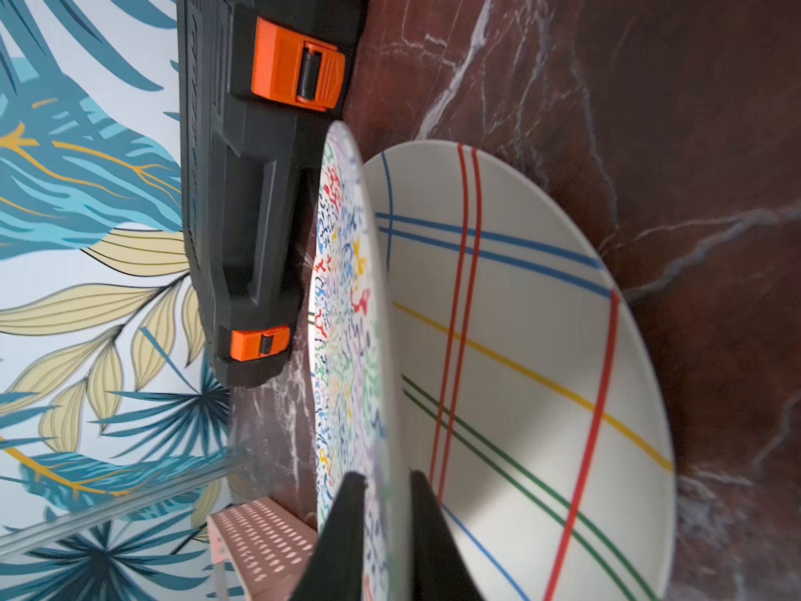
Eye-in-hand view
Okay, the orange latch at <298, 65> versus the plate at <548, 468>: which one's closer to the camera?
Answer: plate
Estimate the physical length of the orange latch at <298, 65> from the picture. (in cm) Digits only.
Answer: 5.4
